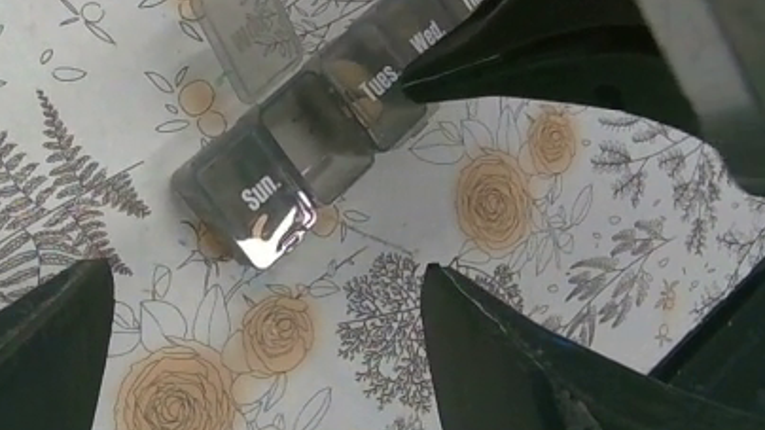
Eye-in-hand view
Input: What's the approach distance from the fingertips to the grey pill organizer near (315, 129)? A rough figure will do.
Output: 83 mm
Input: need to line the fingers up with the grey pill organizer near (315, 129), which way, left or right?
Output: right
